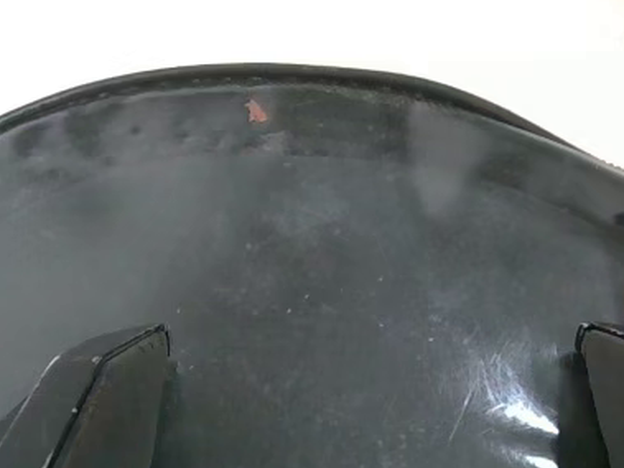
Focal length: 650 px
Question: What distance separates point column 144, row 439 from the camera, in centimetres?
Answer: 8.8 centimetres.

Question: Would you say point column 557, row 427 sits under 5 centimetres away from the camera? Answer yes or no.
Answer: No.

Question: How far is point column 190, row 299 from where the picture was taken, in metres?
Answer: 0.116 metres.

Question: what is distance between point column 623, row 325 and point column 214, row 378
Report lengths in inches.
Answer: 2.6 inches.

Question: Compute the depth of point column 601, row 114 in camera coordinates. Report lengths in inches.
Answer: 6.0 inches.

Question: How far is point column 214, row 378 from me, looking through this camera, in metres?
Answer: 0.106 metres.

